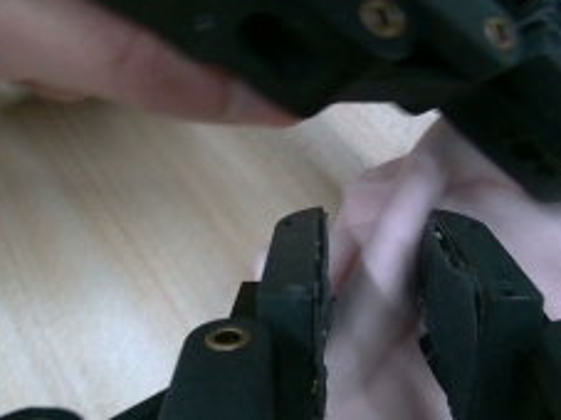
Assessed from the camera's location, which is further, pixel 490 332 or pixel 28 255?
pixel 28 255

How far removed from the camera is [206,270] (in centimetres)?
13.9

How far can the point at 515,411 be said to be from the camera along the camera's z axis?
0.212ft

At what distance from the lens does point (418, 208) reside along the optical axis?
0.087 m

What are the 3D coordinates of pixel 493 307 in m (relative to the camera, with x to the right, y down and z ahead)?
(0.026, 0.012, 0.063)

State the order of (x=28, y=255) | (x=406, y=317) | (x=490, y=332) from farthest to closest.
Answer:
(x=28, y=255) > (x=406, y=317) > (x=490, y=332)

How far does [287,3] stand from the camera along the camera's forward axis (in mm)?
62

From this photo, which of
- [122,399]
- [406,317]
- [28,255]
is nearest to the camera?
[406,317]

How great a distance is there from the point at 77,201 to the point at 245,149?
0.160 ft

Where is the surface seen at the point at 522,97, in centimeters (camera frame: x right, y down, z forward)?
(3.9, -1.8, 8.4)

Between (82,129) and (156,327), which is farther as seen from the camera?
(82,129)

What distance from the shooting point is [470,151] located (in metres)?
0.087

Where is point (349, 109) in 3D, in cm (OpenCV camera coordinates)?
(2.0, -2.8, 15.1)

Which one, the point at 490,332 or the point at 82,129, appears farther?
the point at 82,129

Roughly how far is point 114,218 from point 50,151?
32 mm

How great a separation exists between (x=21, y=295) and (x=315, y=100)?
0.110 metres

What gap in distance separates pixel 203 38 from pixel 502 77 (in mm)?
47

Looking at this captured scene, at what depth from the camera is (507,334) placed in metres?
0.063

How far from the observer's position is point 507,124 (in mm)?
87

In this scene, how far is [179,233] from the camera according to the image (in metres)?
0.145

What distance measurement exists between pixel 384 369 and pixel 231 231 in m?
0.067

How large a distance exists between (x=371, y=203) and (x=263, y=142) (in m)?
0.066

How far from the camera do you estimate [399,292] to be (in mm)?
85
